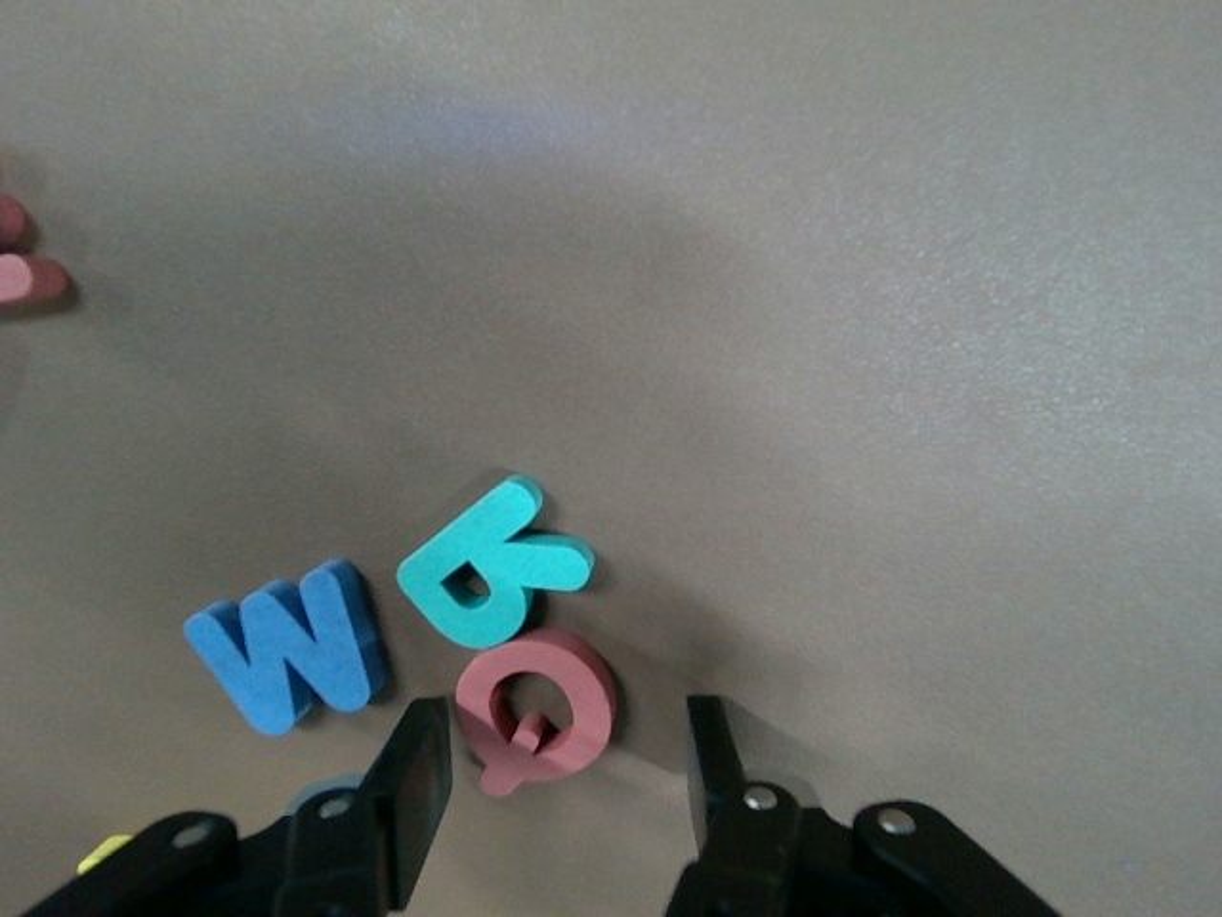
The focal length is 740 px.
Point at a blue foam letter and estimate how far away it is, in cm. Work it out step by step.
Pixel: (291, 640)
Opposite edges: (218, 681), (370, 625)
Span in the image = sqrt((370 - 218)^2 + (681 - 625)^2) = 162 px
Actual span: about 3.5 cm
Distance = focal length * actual span / span in the image = 740 * 3.5 / 162 = 16.0 cm
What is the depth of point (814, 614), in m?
0.15
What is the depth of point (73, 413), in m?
0.16
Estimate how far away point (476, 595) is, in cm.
15.2
